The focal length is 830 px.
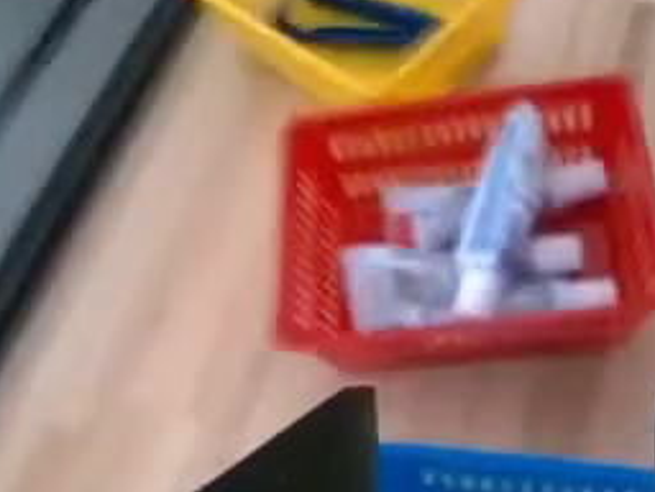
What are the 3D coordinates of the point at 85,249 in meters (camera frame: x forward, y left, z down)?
(0.433, 0.118, 0.003)

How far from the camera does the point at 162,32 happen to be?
48.7cm

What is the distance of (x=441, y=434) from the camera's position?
33.5 centimetres

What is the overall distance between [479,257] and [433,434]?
7.5 centimetres

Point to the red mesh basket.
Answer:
[326, 257]

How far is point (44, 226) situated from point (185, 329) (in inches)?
3.82

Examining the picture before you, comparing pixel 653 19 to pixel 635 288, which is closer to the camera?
pixel 635 288

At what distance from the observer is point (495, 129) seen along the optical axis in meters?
0.358

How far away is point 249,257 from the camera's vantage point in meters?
0.406

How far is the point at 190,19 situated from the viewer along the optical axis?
500mm

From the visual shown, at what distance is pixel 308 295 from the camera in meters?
0.337

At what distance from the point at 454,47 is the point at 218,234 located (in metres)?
0.145

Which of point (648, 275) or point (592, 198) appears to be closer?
point (648, 275)

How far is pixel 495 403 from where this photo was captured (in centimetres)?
33.5

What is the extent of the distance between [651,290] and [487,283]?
0.071 m

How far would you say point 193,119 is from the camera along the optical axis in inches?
18.13

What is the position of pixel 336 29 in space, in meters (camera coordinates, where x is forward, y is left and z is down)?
(0.456, -0.007, -0.116)
